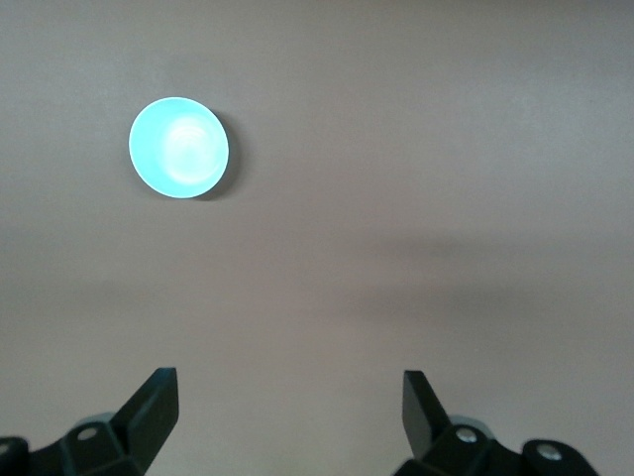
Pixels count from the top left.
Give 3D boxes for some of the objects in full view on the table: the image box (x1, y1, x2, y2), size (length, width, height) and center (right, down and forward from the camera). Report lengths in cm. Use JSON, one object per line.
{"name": "light blue bowl", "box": [129, 97, 229, 198], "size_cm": [11.9, 11.4, 3.2], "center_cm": [-17.3, -11.3, 48.9]}

